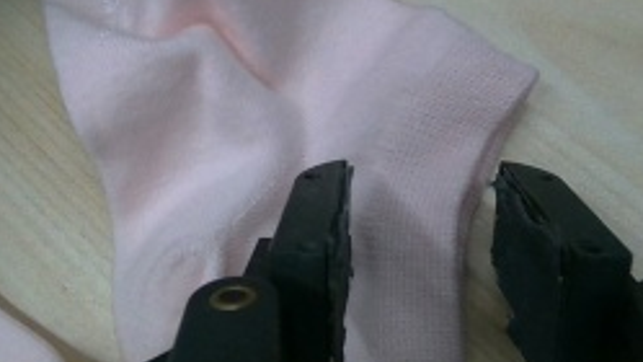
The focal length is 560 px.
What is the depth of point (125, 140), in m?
0.12
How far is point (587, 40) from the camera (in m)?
0.13
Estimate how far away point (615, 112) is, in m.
0.12
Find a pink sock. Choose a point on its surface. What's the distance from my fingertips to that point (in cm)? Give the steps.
Where the fingertips would meet: at (417, 205), depth ≈ 11.2 cm
Pink sock: at (251, 71), depth ≈ 12.7 cm
Forward = object depth - fingertip depth = 12.7 - 11.2 = 1.5 cm
Right of the fingertips ≈ -3.6 cm
Down from the fingertips ≈ -3.0 cm
Straight-line distance = √(forward² + right² + down²) = √(1.5² + (-3.6)² + (-3.0)²) = 4.9 cm
